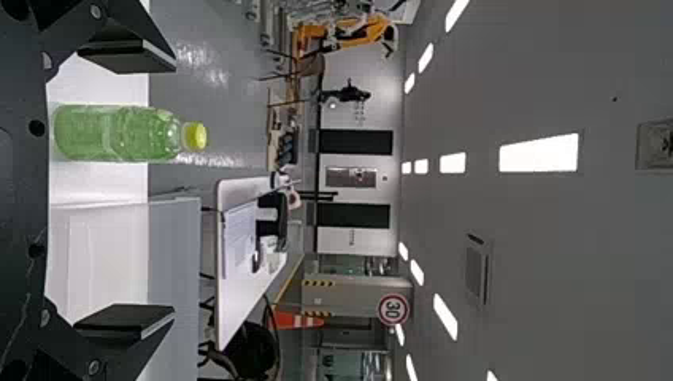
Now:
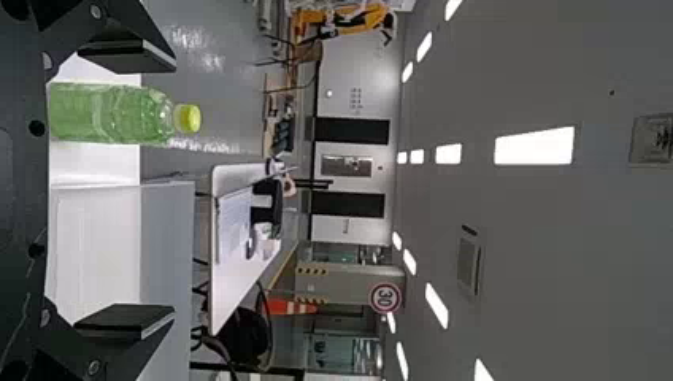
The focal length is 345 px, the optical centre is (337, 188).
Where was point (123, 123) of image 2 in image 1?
[131, 142]
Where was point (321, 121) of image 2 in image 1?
[324, 133]
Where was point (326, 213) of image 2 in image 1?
[331, 225]
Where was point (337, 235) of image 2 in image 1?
[343, 247]
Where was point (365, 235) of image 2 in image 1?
[372, 246]
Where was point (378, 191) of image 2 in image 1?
[383, 201]
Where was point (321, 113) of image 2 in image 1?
[324, 125]
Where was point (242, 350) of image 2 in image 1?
[249, 365]
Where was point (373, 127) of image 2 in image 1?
[377, 138]
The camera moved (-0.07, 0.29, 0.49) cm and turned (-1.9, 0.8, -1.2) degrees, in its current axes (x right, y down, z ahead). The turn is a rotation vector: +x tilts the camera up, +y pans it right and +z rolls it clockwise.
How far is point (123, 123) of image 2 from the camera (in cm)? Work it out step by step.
In image 1: (131, 142)
Lens distortion: small
Corrected for the turn = (131, 142) rotated by (1.9, -0.8, 1.2) degrees = (124, 125)
Disparity in y = 125 - 123 = 2 px, too small to triangulate
Estimated depth ≈ 35.4 cm
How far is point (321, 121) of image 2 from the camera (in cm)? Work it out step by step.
In image 1: (324, 133)
Lens distortion: small
Corrected for the turn = (324, 133) rotated by (1.9, -0.8, 1.2) degrees = (320, 121)
Disparity in x = 320 - 321 = -1 px, too small to triangulate
Estimated depth ≈ 778.4 cm
